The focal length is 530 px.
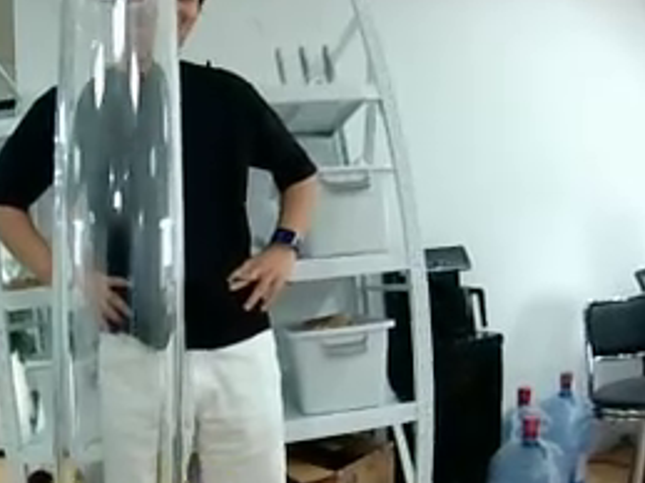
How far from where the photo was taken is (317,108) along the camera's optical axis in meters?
1.536

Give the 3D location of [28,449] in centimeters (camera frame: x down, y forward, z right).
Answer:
(53.5, 111.1, -72.4)

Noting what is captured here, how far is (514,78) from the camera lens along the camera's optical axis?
2.135 metres

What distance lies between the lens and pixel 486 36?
2.135m

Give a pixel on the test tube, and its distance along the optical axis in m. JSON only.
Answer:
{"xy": [120, 347], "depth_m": 0.086}

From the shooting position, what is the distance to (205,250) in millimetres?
963

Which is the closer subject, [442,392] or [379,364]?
[379,364]

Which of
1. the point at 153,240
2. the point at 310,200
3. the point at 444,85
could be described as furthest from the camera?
the point at 444,85

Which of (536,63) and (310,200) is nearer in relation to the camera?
(310,200)

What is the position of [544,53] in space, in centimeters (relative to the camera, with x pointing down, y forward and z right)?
(-85.8, 219.3, 109.0)

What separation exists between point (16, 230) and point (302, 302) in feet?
3.681

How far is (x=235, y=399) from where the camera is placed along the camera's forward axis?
94.2 cm

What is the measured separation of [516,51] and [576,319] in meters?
1.144

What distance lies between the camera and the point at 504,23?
2.165 metres

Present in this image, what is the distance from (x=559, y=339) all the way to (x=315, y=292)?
1.087 m

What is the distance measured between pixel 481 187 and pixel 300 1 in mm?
994

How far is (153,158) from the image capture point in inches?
3.79

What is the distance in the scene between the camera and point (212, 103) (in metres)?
1.036
